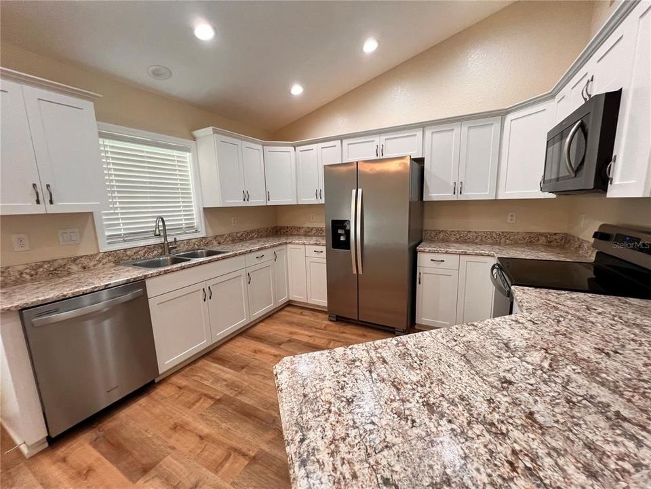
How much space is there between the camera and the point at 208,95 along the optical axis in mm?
2785

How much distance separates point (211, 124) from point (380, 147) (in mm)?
2065

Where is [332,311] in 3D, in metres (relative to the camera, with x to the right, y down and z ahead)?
(0.09, 0.81, 3.14)

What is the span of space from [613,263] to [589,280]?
1.04 feet

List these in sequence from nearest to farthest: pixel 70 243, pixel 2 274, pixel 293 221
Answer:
pixel 2 274
pixel 70 243
pixel 293 221

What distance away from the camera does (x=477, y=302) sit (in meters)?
2.48

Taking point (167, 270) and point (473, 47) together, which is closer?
point (167, 270)

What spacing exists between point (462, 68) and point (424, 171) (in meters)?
1.14

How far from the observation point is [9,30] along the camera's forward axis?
5.45 feet

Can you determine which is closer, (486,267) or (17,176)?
(17,176)

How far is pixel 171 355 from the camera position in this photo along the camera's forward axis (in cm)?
219

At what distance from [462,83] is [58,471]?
4.42 metres

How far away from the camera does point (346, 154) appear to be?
3219 millimetres

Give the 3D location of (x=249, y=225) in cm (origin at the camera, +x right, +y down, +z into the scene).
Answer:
(-110, -27, 374)

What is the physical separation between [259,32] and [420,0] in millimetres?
1366

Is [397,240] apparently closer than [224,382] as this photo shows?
No

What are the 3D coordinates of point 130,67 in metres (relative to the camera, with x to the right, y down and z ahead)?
(-1.64, -1.49, 2.17)

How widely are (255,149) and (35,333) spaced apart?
267cm

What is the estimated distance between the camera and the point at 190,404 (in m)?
1.91

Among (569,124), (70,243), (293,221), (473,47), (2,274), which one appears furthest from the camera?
(293,221)

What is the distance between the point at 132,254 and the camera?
8.02ft

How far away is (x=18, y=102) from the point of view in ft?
5.06

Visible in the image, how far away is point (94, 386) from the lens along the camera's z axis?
68.0 inches
